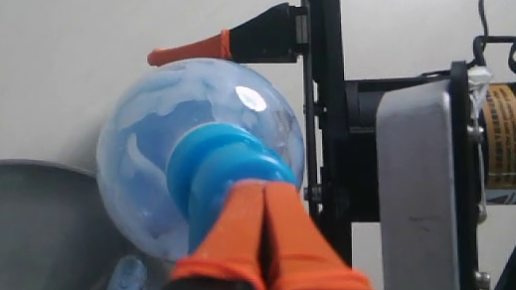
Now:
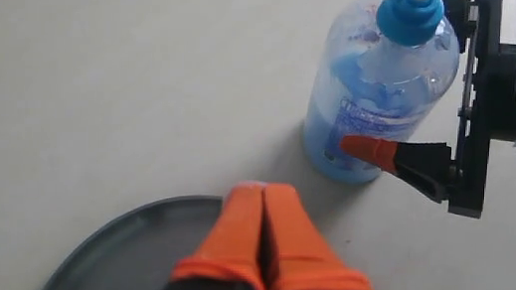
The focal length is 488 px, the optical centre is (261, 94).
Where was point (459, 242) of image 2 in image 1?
hidden
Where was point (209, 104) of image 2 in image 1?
[21, 19]
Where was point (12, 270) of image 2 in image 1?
out of view
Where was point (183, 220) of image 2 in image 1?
out of view
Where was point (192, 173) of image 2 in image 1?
out of view
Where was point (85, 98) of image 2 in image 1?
out of view
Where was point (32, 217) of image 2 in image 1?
out of view
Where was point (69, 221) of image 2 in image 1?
out of view
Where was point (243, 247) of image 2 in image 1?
on the gripper
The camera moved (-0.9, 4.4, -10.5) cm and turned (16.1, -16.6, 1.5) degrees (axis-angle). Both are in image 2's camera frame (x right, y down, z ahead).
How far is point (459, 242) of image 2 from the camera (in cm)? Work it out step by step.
Match in image 1: hidden, so can't triangulate
Depth by eye: about 42.4 cm
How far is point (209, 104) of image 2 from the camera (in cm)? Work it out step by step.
Match in image 1: (21, 19)
Lens distortion: small
Without the rotation = (21, 19) rotated by (-16.1, 16.6, -1.5) degrees = (180, 163)
Parallax in y = 163 - 104 = 59 px
Pixels from centre = 163 - 94 = 69 px
Depth = (focal length * move down - pixels from centre * move ahead) / parallax = (488 * 4.4 - 69 * (-10.5)) / 59 = (2147.2 - (-724.5)) / 59 = 2871.7 / 59 = 48.7 cm
